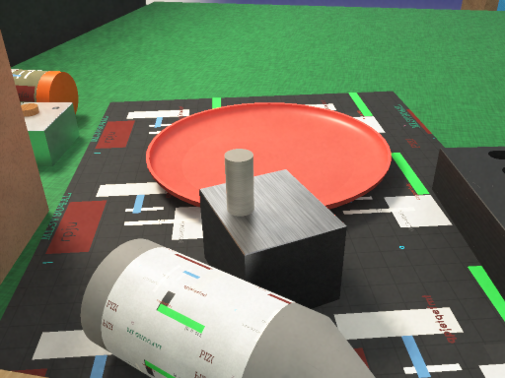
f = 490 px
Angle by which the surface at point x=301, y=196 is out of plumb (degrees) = 90
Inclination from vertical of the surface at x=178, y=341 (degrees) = 38
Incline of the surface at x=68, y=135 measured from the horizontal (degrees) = 90
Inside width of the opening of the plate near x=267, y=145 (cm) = 22
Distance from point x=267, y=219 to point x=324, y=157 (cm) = 20
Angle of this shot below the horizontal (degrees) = 31
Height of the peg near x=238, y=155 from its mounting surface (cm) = 4
